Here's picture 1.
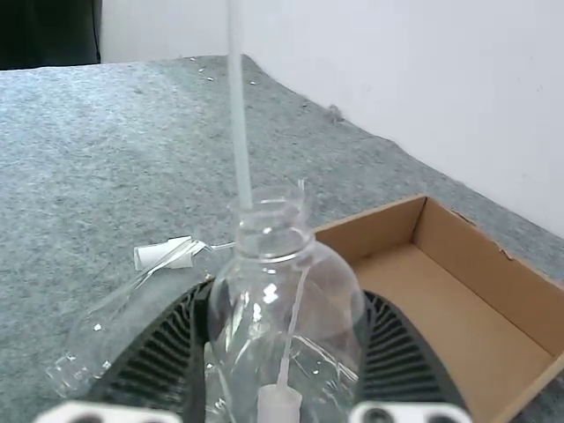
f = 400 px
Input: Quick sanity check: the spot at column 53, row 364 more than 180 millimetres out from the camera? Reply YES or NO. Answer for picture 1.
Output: YES
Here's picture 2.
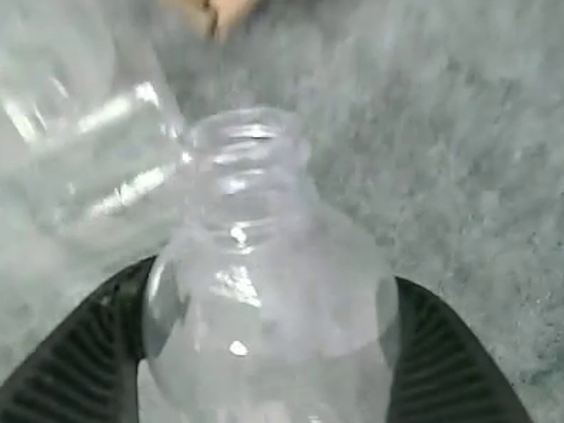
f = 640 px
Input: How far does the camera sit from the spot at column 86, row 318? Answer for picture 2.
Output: 111 millimetres
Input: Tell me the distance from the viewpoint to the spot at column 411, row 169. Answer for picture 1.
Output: 497 millimetres
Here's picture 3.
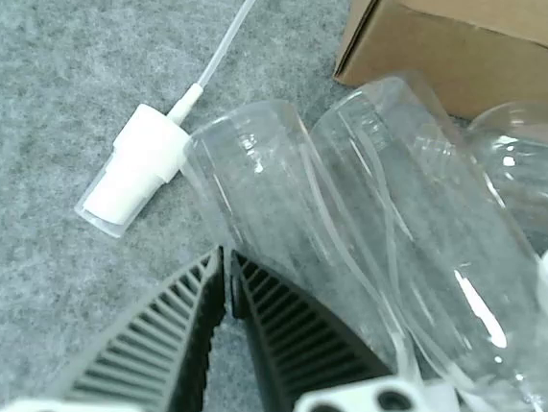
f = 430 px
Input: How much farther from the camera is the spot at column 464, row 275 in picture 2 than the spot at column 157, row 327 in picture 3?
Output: 83 millimetres
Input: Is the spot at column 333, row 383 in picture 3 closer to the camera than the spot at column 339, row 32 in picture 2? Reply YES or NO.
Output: YES
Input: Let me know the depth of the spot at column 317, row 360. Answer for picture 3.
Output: 87 millimetres
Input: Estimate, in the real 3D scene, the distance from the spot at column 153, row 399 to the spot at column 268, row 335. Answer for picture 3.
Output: 28 millimetres
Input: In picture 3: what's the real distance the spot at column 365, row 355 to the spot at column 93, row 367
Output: 54 millimetres
